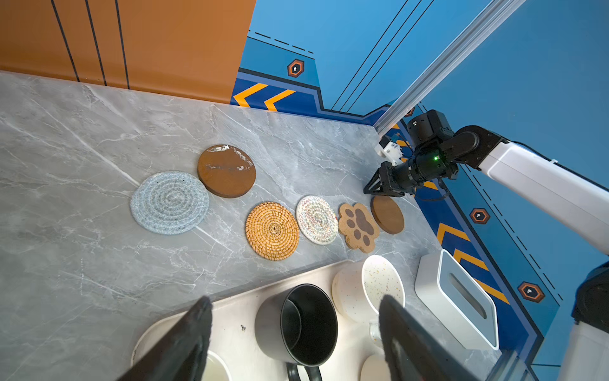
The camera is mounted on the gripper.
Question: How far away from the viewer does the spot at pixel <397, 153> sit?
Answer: ~542 millimeters

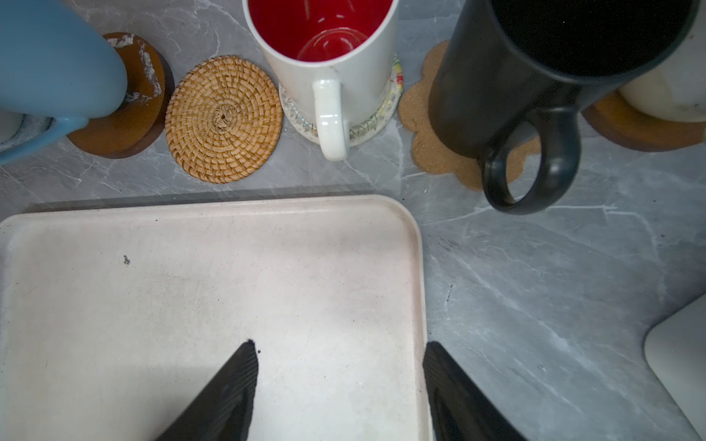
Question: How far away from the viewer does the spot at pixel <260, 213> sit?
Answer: ~208 millimeters

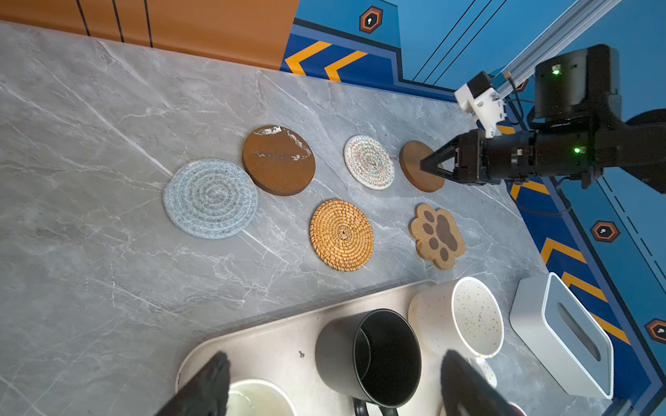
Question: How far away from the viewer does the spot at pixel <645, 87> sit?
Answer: ~519 millimeters

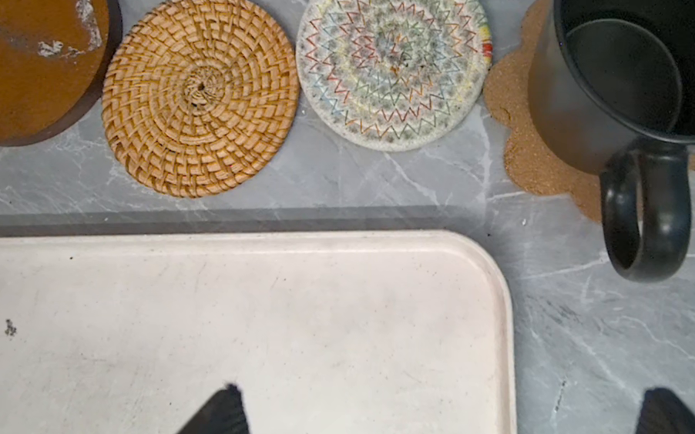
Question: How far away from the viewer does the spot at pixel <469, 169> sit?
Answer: ~260 millimeters

